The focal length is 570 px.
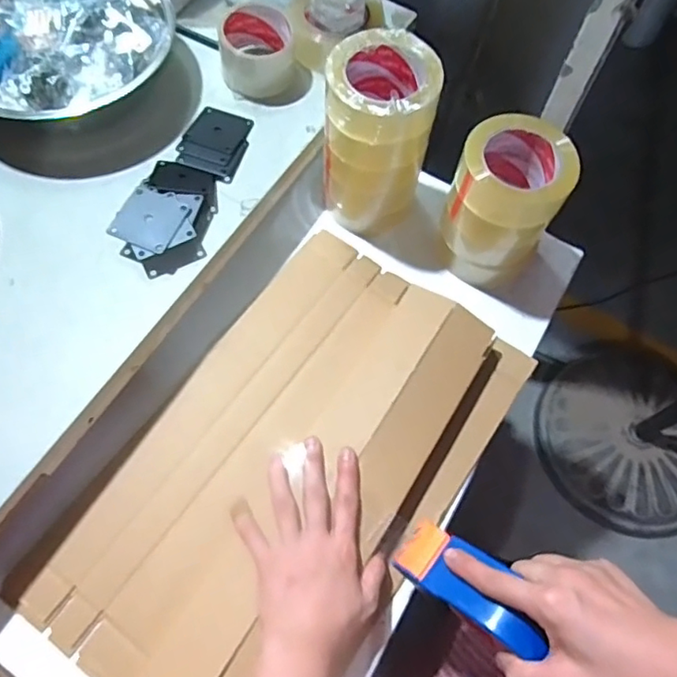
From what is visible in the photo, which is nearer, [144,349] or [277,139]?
[144,349]

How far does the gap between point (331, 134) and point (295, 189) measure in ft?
0.453

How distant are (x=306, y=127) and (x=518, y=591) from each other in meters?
0.519

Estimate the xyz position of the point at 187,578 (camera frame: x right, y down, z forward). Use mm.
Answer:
(-137, 218, 516)

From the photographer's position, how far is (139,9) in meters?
0.646

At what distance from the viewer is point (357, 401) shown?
0.595 meters

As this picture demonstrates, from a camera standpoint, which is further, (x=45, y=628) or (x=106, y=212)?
(x=106, y=212)

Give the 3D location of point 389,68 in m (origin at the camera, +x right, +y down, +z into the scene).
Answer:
(0.053, -0.280, 0.589)

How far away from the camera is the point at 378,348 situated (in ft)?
1.996

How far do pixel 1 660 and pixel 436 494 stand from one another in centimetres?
42.9

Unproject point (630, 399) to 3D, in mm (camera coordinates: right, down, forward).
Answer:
(706, 148, 1374)

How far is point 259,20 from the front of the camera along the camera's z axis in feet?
2.217

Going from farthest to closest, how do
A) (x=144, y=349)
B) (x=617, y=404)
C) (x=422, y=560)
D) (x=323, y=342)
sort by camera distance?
(x=617, y=404) → (x=323, y=342) → (x=144, y=349) → (x=422, y=560)

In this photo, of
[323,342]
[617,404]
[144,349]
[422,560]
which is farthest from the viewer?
[617,404]

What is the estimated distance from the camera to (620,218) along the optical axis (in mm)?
1540

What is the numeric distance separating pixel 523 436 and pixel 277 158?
0.985 meters

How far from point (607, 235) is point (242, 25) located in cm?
121.7

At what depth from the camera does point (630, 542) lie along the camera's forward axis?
4.148ft

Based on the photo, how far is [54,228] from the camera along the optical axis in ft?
1.909

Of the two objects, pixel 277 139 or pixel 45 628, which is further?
pixel 277 139

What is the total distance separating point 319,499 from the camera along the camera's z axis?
0.514 meters

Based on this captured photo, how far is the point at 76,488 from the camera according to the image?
0.555 meters

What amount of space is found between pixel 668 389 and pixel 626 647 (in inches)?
47.98
